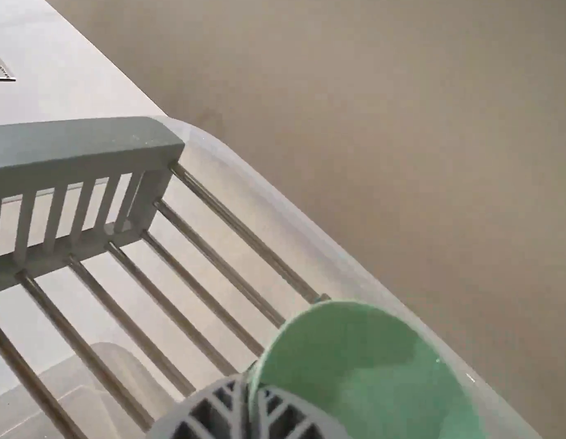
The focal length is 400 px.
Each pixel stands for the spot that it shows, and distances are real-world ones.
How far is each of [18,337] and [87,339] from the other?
6.5cm

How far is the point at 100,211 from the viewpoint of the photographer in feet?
0.81

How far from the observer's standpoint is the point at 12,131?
7.25 inches

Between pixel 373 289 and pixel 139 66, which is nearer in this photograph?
pixel 373 289

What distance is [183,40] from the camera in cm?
110.2

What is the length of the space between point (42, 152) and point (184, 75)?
1.03 metres

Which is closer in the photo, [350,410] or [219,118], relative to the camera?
[350,410]

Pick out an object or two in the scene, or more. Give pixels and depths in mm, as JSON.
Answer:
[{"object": "mint green bowl", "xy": [390, 398], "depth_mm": 175}]

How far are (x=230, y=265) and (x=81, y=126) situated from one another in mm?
128

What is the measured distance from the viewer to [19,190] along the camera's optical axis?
0.583 feet

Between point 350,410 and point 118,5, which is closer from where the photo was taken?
point 350,410

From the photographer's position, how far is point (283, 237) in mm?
262

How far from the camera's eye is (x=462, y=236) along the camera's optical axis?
0.83m

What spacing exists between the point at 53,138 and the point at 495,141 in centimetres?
78.1

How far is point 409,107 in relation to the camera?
0.84m

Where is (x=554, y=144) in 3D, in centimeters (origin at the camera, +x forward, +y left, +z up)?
(71.4, -49.6, 14.4)

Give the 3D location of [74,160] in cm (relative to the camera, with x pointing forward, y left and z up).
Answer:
(19.7, 10.6, 3.2)

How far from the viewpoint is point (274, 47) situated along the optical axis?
970 mm
